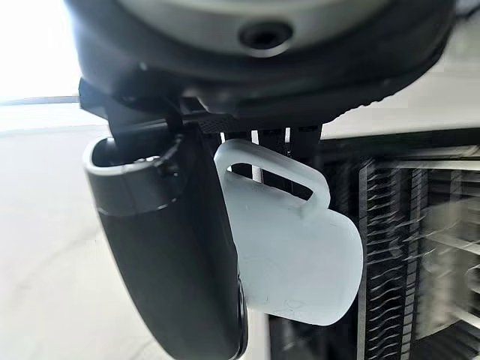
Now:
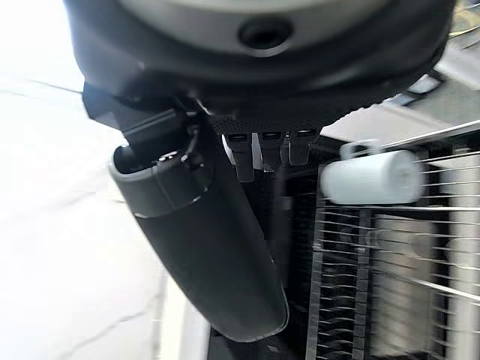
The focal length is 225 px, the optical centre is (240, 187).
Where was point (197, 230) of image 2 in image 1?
on the gripper
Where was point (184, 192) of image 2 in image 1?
on the gripper
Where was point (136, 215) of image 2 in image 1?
on the gripper
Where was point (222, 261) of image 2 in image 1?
on the gripper
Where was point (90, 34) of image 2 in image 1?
on the gripper
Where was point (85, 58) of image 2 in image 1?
on the gripper
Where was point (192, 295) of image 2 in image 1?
on the gripper
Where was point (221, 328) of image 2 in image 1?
on the gripper
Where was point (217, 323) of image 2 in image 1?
on the gripper
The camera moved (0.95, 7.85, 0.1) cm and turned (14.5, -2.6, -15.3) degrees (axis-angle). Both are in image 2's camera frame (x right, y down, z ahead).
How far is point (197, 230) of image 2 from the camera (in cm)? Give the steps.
In image 1: it moves with the camera, so can't triangulate
Estimated depth ≈ 6.3 cm
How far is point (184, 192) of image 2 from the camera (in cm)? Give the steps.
In image 1: it moves with the camera, so can't triangulate
Estimated depth ≈ 5.7 cm
